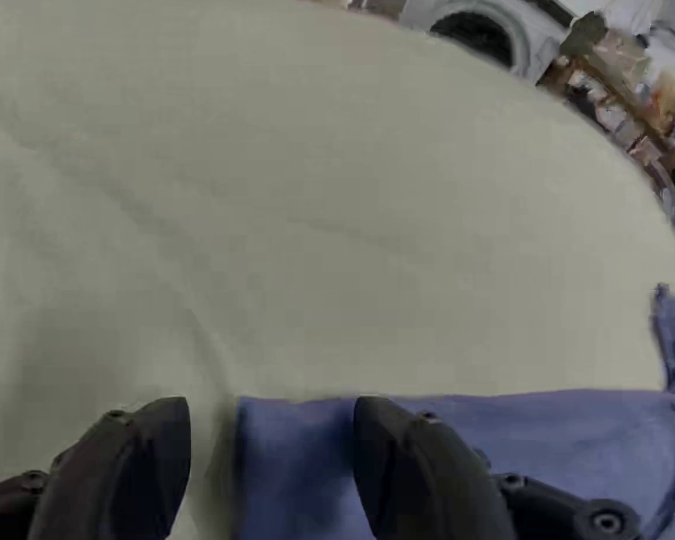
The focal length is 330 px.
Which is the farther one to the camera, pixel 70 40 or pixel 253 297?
pixel 70 40

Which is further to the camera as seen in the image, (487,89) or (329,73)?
(487,89)

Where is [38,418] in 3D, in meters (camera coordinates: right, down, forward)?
(-0.095, 0.052, 0.072)

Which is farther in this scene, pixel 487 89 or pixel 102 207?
pixel 487 89

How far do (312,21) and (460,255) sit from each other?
0.954ft

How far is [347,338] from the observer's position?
129mm

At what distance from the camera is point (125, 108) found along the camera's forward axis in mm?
146

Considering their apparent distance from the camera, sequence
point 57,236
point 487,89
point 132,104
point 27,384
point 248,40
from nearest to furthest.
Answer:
1. point 27,384
2. point 57,236
3. point 132,104
4. point 248,40
5. point 487,89

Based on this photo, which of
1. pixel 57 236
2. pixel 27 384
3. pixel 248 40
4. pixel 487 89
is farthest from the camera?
pixel 487 89

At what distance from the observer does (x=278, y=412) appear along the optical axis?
108 millimetres

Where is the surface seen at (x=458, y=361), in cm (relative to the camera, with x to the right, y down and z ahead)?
(5.5, 4.1, 14.3)

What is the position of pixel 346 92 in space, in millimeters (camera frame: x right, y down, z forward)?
(11, -128, 222)

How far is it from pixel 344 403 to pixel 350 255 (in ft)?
0.21

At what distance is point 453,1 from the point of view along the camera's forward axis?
771mm

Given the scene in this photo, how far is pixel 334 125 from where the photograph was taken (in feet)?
0.64

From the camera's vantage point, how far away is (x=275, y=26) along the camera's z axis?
25.8 cm

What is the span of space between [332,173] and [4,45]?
0.31 m

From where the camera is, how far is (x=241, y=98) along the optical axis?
18.0 cm

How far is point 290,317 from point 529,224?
193 millimetres

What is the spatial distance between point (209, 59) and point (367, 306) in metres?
0.20

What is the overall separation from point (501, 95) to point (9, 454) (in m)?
0.52

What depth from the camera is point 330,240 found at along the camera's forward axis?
0.489 ft

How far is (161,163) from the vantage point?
0.14m
